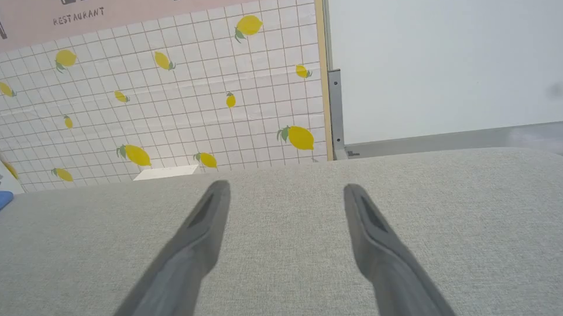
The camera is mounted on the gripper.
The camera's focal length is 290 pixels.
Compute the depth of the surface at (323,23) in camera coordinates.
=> 78.6 centimetres
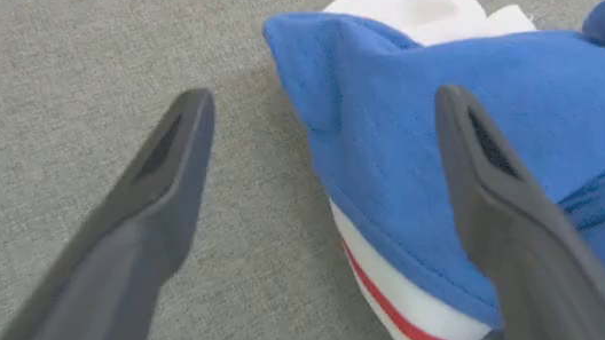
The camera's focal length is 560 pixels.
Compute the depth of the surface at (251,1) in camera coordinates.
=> 23.6 centimetres
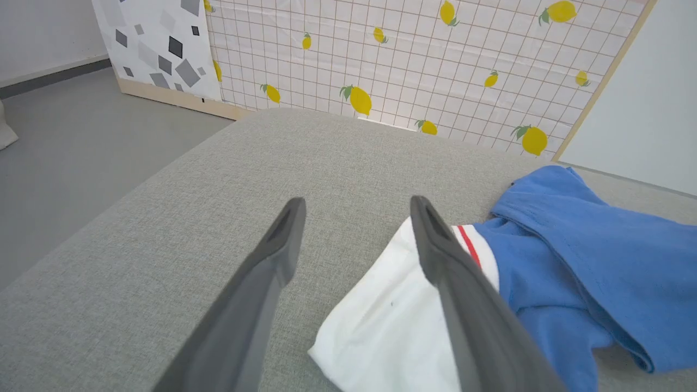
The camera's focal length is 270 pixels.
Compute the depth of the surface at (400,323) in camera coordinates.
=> 16.8 centimetres
